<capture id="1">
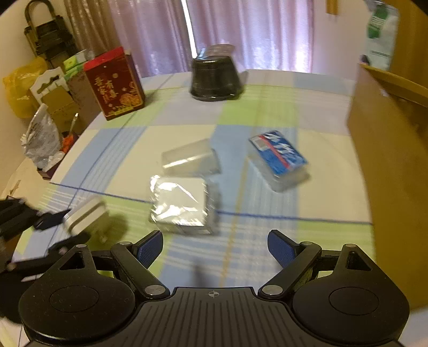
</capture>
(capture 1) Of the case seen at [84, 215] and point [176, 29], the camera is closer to the case seen at [84, 215].
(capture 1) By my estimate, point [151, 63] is 129.1 cm from the camera.
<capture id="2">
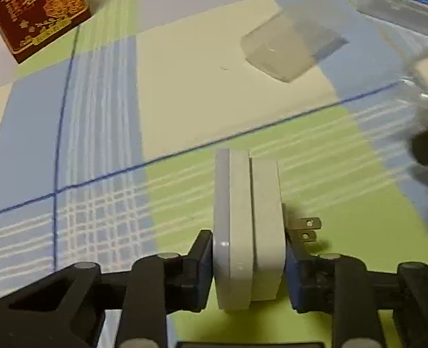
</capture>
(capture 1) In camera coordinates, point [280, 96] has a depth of 39.1 cm.
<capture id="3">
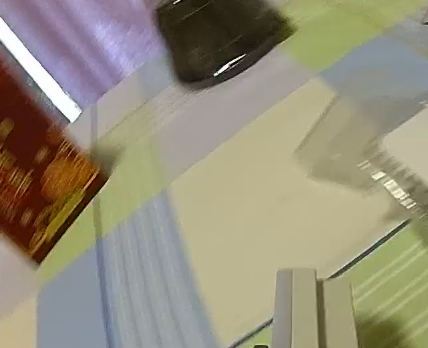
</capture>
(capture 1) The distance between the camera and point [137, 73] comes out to 40.0 cm.
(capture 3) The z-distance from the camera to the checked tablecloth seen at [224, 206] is 33.5 cm.
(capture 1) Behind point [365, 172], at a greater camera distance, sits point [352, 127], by 5.2 cm.
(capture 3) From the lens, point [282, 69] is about 42.2 cm away.
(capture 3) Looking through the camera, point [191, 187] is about 37.2 cm away.
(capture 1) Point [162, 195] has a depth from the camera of 22.6 cm.
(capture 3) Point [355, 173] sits 28.6 cm from the camera.
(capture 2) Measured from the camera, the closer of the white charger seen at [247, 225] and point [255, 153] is the white charger seen at [247, 225].
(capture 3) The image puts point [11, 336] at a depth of 38.4 cm.
